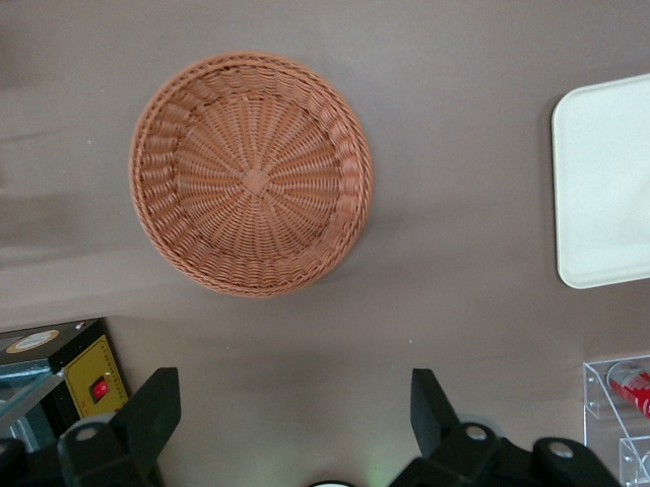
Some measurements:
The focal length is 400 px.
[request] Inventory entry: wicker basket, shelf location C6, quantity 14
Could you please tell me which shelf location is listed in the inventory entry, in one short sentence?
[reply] The listed shelf location is C6.
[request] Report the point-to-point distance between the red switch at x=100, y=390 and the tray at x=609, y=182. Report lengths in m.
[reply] 0.746
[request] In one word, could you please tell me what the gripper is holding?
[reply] Nothing
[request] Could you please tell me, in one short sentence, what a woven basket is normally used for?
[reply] It is normally used for holding or serving items such as bread or fruit.
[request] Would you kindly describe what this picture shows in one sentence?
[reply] A grey surface is seen from above with a round woven basket, a white tray, a black and yellow device with a red switch, a red can in a clear holder, and dark gripper fingers at the bottom edge.
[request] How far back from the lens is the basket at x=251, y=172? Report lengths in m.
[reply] 0.516
